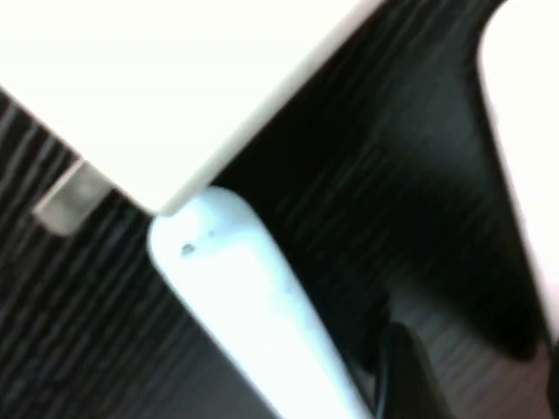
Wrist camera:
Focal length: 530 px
> the depth at the spot at pixel (302,248)?
0.126 m
> Estimate, in the real 3D scene, the distance from the spot at pixel (229,87) to the spot at pixel (314,203).
0.046 m
> What's the depth to the spot at pixel (314,203)?
0.123 m
> What's the distance from my viewpoint to the spot at pixel (229,87)?
0.083 m
> Tell me which of the spot at pixel (497,281) and the spot at pixel (163,227) is more distant from the lens.
the spot at pixel (497,281)
> How do the spot at pixel (141,39) and the spot at pixel (539,155) compare, which is closer to the camera?
the spot at pixel (141,39)
